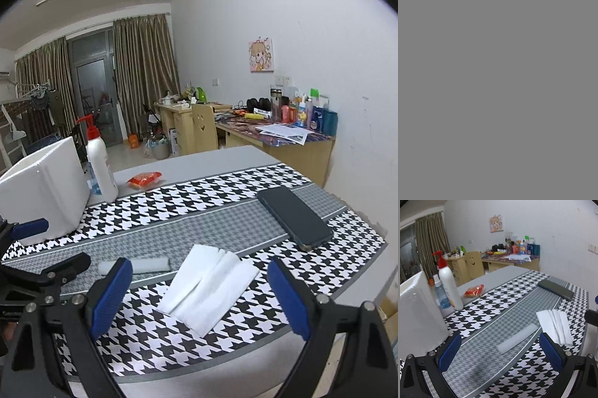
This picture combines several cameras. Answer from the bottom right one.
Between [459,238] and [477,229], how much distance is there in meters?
0.959

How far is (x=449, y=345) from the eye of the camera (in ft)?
0.249

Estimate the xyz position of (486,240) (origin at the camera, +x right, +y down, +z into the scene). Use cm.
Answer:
(-24.3, -110.8, 152.0)

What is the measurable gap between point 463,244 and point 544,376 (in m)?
2.782

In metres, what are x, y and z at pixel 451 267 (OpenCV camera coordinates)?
(-1.245, -0.839, 2.166)

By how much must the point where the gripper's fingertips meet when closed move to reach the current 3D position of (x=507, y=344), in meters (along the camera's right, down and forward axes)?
(0.016, 0.048, 0.046)

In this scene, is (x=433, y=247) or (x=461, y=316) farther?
(x=433, y=247)

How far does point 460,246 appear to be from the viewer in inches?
88.49

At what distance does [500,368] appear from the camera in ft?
0.465

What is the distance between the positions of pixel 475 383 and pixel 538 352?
141 millimetres

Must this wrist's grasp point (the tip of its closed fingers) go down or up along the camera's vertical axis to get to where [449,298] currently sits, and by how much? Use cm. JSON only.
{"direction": "up", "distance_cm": 4.7}

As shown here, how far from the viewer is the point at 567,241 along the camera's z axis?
0.677 meters

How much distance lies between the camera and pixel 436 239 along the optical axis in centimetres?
231.7

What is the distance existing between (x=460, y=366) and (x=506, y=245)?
4.268 ft

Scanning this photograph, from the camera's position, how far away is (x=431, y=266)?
2565mm

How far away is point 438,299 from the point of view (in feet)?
0.946

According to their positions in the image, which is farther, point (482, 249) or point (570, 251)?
point (482, 249)

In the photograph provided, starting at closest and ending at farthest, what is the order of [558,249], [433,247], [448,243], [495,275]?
[495,275]
[558,249]
[433,247]
[448,243]

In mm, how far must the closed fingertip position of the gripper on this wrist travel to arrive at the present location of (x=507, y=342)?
68

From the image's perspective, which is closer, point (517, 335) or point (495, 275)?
point (517, 335)

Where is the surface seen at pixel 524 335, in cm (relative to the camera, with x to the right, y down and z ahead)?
(5.6, 8.0, 18.9)

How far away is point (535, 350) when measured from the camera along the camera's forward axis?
16.3cm

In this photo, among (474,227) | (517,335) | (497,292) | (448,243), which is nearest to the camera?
(517,335)

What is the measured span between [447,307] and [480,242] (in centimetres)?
180.7

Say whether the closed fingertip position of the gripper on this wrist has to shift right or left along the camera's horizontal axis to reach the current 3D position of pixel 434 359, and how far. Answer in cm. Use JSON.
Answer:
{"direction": "left", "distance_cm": 5.6}

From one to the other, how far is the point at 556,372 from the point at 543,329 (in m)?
0.112

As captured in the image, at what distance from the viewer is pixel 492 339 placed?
199 mm
